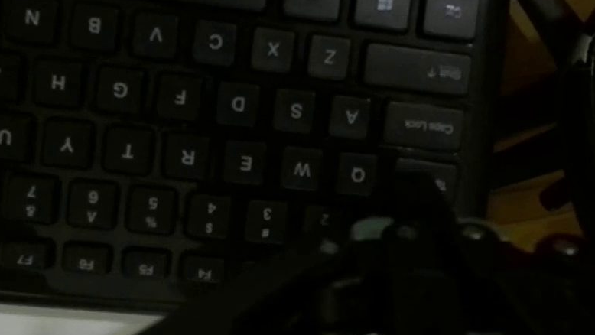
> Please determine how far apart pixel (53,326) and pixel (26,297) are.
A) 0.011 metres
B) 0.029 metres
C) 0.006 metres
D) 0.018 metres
B
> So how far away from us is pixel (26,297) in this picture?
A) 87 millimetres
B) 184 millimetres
B
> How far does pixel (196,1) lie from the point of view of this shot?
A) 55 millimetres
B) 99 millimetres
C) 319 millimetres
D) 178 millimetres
D
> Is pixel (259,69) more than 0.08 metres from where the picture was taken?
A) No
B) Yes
B
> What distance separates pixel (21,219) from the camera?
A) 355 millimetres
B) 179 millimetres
B
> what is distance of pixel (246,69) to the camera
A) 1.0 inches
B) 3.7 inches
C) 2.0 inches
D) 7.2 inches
D
